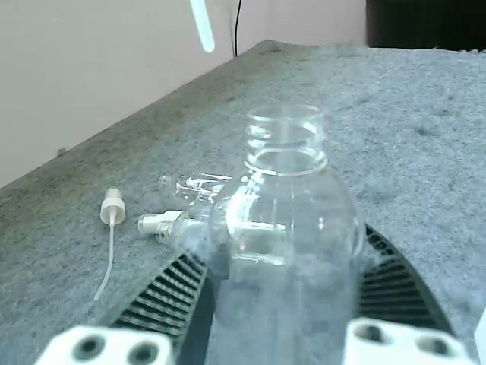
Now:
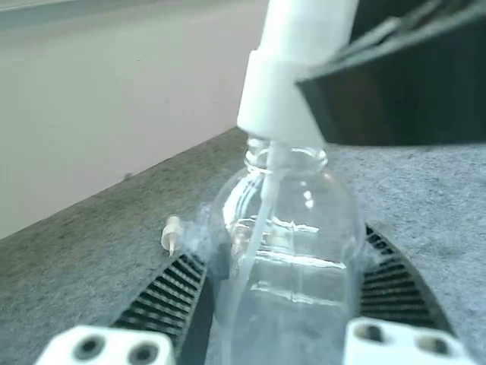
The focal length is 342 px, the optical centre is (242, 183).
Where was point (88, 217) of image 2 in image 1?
[20, 199]
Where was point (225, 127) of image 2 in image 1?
[165, 92]
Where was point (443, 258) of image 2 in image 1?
[377, 202]
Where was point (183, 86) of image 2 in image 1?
[111, 48]
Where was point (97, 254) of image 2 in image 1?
[33, 236]
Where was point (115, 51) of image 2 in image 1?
[26, 12]
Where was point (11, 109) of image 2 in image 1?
out of view
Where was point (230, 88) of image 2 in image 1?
[165, 48]
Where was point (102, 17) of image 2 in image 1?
out of view
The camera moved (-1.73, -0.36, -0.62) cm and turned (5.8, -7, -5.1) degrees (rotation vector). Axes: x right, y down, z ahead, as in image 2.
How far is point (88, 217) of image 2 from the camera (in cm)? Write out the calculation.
In image 1: (20, 199)
Lens distortion: small
Corrected for the turn = (20, 199) rotated by (-5.8, 7, 5.1) degrees = (72, 215)
Parallax in x = 72 - 88 = -16 px
Pixels from centre = 72 - 242 = -170 px
Depth = (focal length · move right - pixels from centre · move ahead) / parallax = (342 · (-1.73) - (-170) · (-0.62)) / (-16) = (-591.66 - 105.4) / (-16) = -697.06 / (-16) = 43.6 cm
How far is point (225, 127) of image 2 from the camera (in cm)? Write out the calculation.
In image 1: (165, 92)
Lens distortion: small
Corrected for the turn = (165, 92) rotated by (-5.8, 7, 5.1) degrees = (216, 125)
Parallax in x = 216 - 225 = -9 px, too small to triangulate
Estimated depth ≈ 60.7 cm
